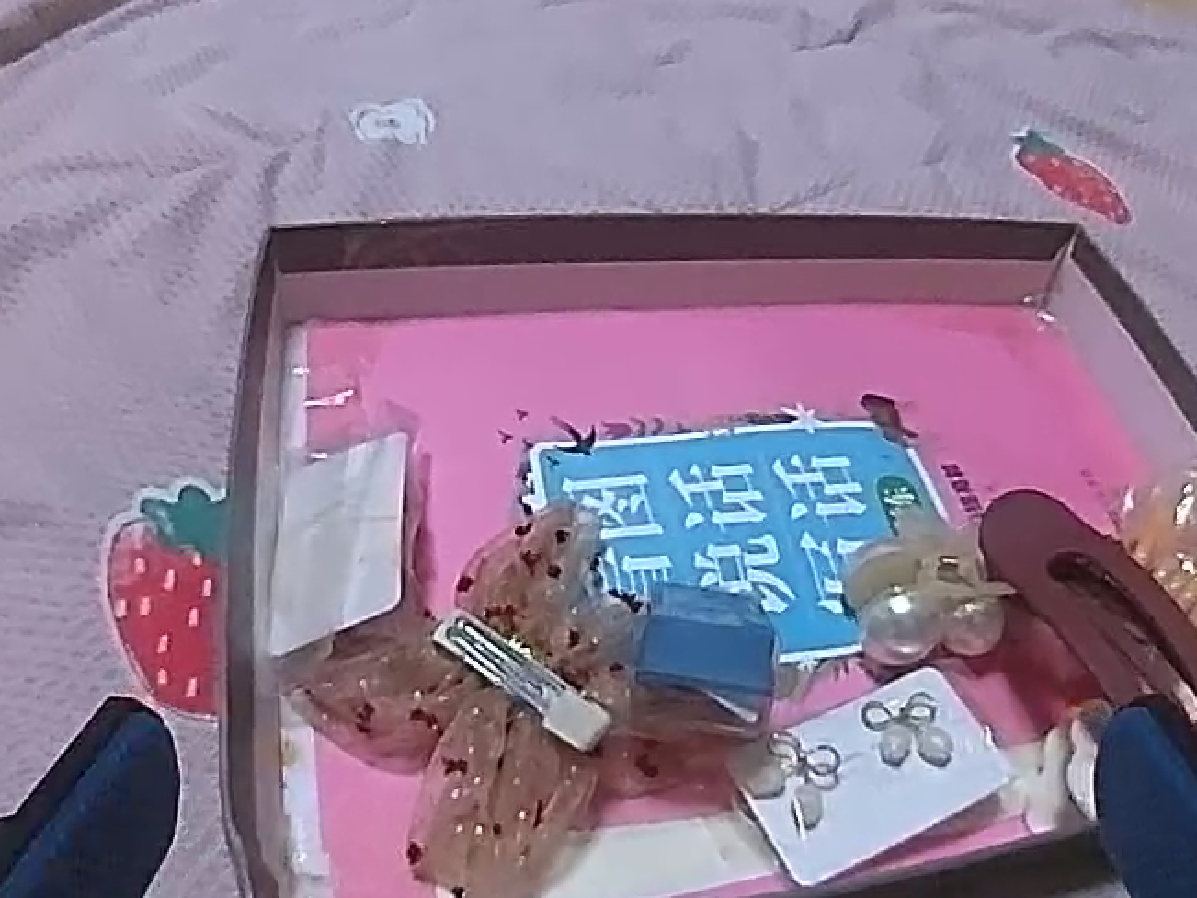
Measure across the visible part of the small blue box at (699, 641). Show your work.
Physical size: about 3.1 cm
Endpoints: (641, 624), (775, 664)
Size in the image = sqrt((775 - 641)^2 + (664 - 624)^2) = 140 px
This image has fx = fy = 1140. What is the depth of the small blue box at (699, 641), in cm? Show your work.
Depth = focal length * physical size / size in the image = 1140 * 3.1 / 140 = 25.2 cm
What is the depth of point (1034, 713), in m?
0.297
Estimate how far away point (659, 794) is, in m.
0.266
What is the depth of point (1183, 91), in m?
0.611
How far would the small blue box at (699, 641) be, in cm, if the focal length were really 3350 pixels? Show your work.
Depth = focal length * physical size / size in the image = 3350 * 3.1 / 140 = 74.2 cm
